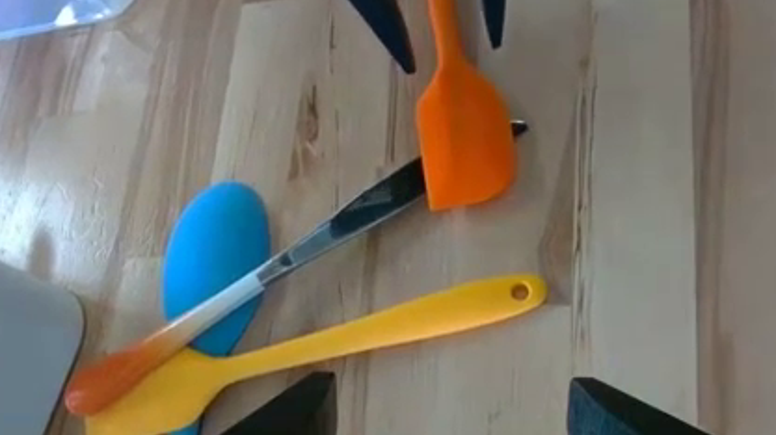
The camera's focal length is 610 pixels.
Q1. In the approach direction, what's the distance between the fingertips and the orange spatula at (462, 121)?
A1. Still 16.5 cm.

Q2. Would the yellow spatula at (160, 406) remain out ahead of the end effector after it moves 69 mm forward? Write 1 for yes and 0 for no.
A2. 1

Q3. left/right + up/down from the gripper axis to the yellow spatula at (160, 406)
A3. It's 11.2 cm left and 7.4 cm down in the gripper's frame.

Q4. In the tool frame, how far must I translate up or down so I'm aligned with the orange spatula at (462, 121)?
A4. Go 4.2 cm up.

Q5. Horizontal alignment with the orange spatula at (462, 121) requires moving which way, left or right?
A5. Looks like right.

